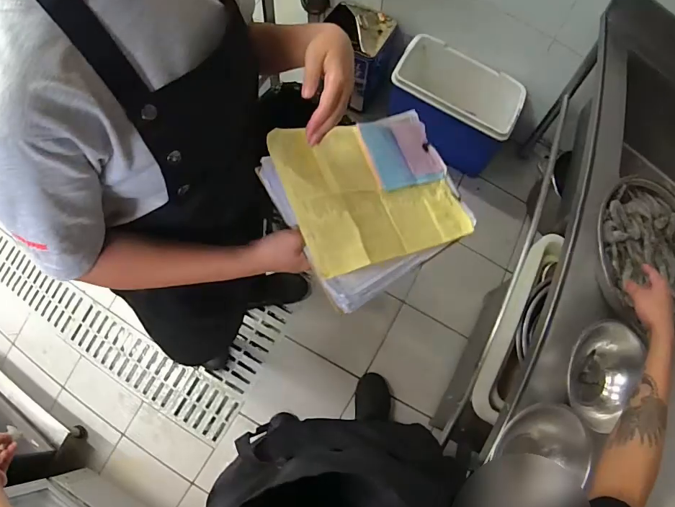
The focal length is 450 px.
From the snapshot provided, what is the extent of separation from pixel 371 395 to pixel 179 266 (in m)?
1.062

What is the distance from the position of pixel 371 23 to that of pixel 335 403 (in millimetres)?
1326

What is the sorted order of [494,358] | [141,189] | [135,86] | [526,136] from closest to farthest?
[135,86], [141,189], [494,358], [526,136]

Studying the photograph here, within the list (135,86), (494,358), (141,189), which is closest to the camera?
(135,86)

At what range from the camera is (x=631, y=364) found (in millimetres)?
673

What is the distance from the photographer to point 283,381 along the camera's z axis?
4.759 ft

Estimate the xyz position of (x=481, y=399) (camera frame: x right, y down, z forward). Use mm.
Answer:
(339, 324, 946)

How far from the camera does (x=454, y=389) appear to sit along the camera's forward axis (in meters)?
1.362

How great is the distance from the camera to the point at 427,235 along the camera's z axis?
0.677 meters

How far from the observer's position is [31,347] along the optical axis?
4.637 ft

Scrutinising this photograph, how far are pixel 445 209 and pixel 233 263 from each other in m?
0.368

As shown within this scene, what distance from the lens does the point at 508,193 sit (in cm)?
167.2

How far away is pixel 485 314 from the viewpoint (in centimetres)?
145.2

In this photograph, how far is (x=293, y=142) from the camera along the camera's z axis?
0.595m

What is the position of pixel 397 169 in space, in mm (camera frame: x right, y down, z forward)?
(96, -131, 691)

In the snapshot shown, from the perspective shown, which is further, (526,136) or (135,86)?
(526,136)

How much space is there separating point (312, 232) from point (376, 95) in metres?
1.229

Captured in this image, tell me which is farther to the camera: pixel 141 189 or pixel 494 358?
pixel 494 358

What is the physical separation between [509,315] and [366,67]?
97.4cm

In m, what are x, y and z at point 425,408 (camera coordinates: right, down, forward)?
(0.303, 0.503, 1.398)

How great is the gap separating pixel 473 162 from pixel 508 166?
14.4 centimetres

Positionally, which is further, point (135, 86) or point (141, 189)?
point (141, 189)

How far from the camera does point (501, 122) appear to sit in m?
1.555
